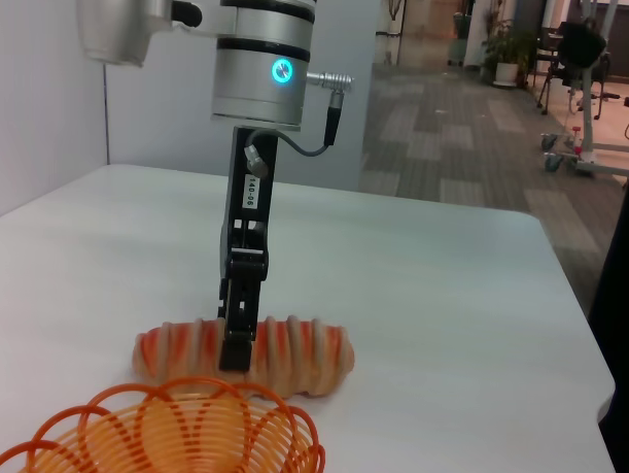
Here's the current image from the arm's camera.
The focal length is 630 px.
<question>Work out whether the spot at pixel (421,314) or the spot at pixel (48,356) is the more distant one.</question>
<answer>The spot at pixel (421,314).</answer>
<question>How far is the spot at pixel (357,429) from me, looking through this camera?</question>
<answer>376 mm.</answer>
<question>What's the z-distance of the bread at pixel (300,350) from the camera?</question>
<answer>389 mm.</answer>
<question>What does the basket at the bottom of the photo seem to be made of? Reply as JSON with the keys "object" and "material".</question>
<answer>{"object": "basket", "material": "woven wicker or wicker-like plastic strands"}</answer>
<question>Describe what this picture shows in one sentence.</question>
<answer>A robot arm with a black gripper reaches down to a ridged, orange-and-tan bread-like item on a white table, with an orange-rimmed woven basket in front and an indoor space with a grey floor behind.</answer>
